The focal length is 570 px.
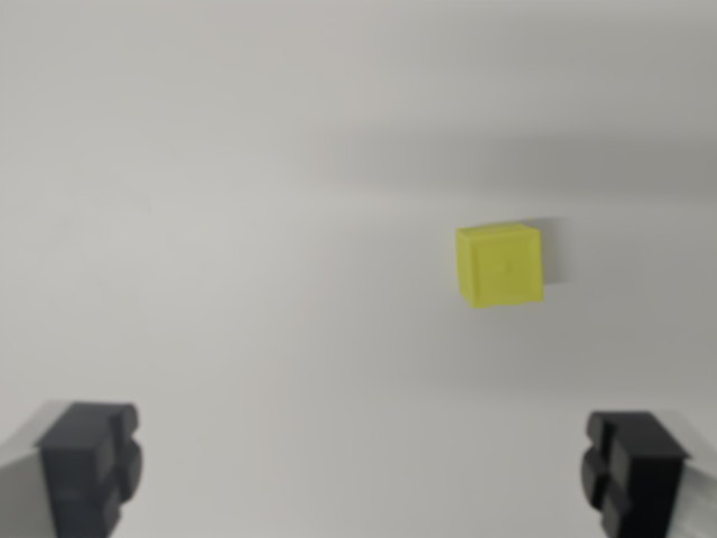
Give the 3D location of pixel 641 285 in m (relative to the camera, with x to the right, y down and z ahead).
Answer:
(0.231, 0.012, 0.481)

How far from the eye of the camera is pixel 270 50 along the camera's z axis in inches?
17.67

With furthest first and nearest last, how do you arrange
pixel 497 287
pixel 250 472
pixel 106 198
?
1. pixel 250 472
2. pixel 106 198
3. pixel 497 287

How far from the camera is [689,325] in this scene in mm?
485

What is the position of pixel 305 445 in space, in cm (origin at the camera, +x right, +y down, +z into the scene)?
(-5.5, 15.6, 50.9)

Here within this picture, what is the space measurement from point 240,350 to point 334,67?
0.248 metres

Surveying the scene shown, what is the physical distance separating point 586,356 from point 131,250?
0.398 m

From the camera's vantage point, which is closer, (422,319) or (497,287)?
(497,287)

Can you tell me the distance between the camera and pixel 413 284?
482 millimetres

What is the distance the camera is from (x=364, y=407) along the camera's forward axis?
0.502 m

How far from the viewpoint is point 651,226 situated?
0.472 meters

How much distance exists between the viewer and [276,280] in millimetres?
482

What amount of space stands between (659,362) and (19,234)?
21.73 inches

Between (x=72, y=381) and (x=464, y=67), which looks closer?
(x=464, y=67)

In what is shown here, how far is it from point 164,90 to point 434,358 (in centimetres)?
31.4

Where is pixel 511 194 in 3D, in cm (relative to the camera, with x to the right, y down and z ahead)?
(11.9, -6.3, 46.8)

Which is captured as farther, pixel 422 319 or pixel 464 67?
pixel 422 319

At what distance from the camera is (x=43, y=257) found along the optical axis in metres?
0.479

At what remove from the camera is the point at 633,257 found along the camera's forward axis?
1.563ft

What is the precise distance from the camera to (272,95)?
45.5 cm

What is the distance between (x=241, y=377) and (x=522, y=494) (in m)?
0.274

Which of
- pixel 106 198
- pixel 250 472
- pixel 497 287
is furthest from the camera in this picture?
pixel 250 472

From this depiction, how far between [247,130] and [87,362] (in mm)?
243
